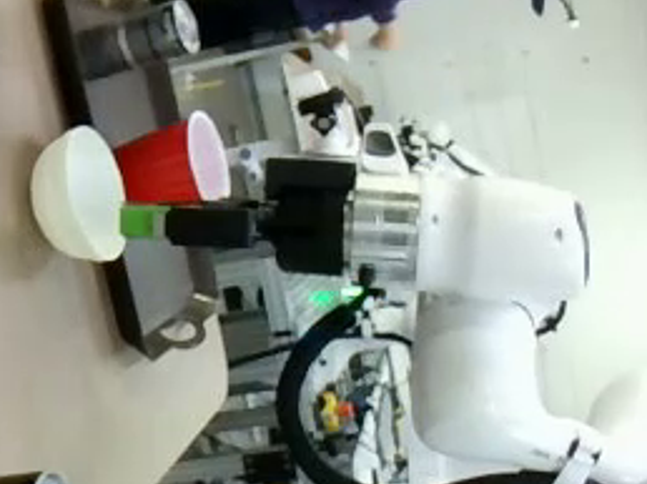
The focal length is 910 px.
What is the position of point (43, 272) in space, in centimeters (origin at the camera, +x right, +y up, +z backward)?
(-27.3, -2.6, -86.4)

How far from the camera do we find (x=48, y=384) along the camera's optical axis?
82.1 centimetres

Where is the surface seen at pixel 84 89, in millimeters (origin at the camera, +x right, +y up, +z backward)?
(-243, 164, -920)

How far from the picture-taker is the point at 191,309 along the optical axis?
3.655 feet

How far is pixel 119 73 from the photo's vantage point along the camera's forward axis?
3.296 ft

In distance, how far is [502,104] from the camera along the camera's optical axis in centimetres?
479.4

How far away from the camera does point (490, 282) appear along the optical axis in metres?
0.586

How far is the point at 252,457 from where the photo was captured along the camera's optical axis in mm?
2918

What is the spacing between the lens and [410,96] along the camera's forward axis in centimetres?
484.0

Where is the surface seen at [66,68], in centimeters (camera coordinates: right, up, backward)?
(-26.6, 19.0, -93.4)

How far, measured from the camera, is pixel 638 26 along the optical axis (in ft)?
15.304

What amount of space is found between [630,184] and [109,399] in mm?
4268

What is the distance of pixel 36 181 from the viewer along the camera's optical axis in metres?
0.811
